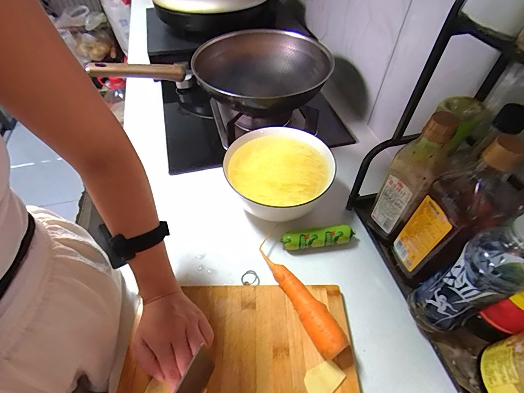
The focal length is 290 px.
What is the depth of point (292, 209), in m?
0.518
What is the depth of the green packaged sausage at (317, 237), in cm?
51.8
